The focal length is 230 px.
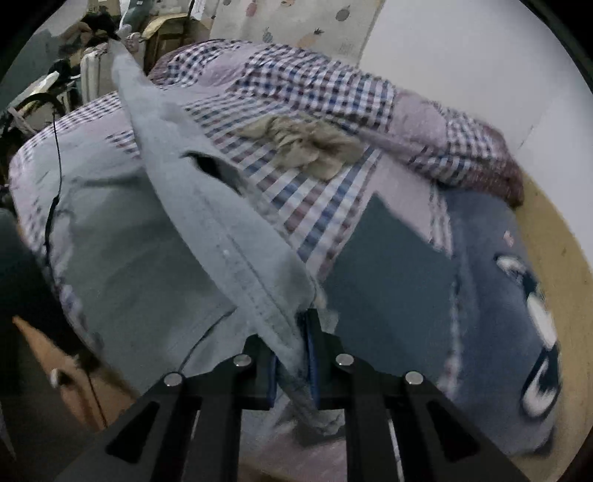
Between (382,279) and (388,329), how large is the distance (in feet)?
0.30

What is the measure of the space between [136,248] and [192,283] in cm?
9.9

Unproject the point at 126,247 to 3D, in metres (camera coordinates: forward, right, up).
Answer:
(0.256, -0.233, 0.013)

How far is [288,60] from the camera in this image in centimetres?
68.0

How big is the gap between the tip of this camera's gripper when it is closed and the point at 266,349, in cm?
4.3

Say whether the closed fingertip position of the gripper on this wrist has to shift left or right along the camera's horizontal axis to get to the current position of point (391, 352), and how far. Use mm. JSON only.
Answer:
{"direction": "right", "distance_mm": 146}

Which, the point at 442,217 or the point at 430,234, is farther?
the point at 442,217

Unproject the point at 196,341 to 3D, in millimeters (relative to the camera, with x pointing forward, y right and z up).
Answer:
(240, -115, -101)

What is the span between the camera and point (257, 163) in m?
0.49

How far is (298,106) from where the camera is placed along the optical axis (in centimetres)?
76.3

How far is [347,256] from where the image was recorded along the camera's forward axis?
0.39 m

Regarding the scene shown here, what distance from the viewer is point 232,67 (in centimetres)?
69.0

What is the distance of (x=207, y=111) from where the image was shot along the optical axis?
60.2 centimetres

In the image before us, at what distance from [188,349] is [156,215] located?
0.20 meters

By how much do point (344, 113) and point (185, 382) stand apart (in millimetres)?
882

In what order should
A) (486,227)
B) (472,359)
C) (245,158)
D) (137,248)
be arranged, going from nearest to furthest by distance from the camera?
1. (137,248)
2. (472,359)
3. (245,158)
4. (486,227)

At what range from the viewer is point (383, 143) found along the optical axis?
730 mm

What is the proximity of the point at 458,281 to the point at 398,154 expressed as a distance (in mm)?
541

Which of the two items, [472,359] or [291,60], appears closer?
[472,359]

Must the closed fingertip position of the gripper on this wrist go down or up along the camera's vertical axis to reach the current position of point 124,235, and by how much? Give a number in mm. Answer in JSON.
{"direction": "up", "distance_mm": 67}

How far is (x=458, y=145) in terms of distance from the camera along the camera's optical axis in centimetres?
61.5

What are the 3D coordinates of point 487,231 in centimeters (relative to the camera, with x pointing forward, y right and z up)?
(54.0, 64.0, 8.0)

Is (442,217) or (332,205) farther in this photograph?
(442,217)

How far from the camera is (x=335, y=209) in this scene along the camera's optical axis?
19.24 inches

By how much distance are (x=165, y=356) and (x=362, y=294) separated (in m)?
0.29

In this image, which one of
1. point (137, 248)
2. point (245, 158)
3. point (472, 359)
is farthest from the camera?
point (245, 158)

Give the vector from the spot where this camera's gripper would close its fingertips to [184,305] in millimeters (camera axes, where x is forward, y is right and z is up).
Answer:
(129, -137, -25)
